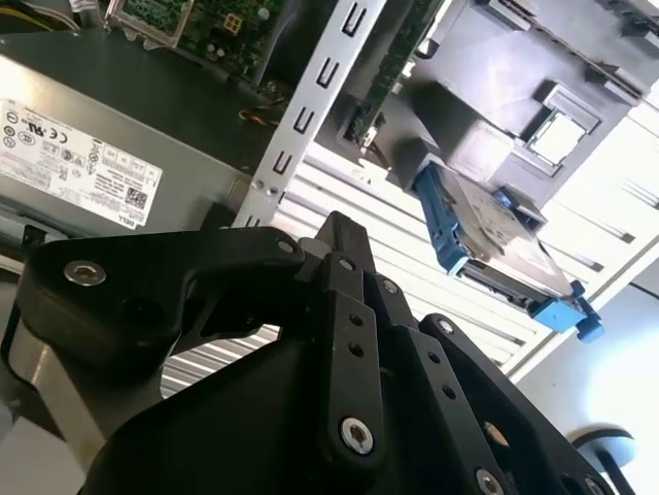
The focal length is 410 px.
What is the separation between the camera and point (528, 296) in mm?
250

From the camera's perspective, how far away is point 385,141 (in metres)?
0.351

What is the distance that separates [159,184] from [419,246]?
10.64 inches

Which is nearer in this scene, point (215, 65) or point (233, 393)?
point (233, 393)

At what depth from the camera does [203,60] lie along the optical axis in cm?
31.1

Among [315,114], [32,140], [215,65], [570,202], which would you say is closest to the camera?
[315,114]

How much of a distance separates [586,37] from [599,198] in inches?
5.89

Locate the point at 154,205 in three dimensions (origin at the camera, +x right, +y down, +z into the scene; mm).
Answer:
(-94, -22, 218)

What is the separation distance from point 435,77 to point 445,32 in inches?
3.14

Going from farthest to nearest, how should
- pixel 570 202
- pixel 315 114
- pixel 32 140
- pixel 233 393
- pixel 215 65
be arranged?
pixel 570 202
pixel 215 65
pixel 32 140
pixel 315 114
pixel 233 393

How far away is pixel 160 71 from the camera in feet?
0.870

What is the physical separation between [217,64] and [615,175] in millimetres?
361

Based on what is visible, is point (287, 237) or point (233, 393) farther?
point (287, 237)

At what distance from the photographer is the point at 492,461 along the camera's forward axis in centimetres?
6.7

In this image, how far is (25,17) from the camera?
299 millimetres

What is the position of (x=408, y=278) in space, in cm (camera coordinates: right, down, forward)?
(8.4, 3.4, 43.1)

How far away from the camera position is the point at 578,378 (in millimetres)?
1627

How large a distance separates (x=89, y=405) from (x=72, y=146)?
0.183 metres

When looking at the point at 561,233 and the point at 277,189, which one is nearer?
the point at 277,189

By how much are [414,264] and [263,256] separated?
0.335 metres

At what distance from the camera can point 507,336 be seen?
47.3 centimetres

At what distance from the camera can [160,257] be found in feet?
0.276

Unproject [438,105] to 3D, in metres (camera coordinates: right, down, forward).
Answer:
(0.078, -0.100, 0.288)
